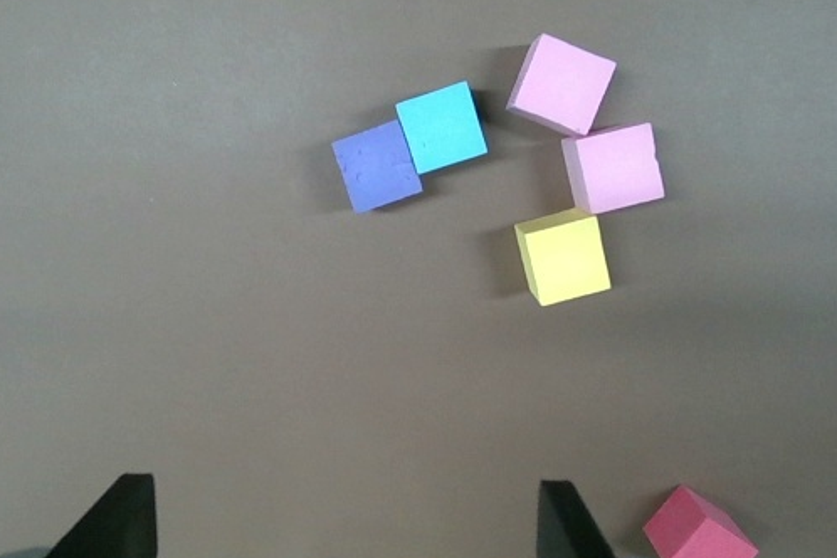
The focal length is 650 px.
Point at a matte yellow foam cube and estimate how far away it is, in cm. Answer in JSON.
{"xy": [560, 244], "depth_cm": 53.7}
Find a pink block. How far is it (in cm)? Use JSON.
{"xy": [563, 79], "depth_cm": 51.2}
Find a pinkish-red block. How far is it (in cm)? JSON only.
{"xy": [694, 536], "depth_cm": 57.9}
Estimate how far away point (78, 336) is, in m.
0.634
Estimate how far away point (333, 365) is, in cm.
62.8
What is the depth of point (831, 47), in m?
0.552
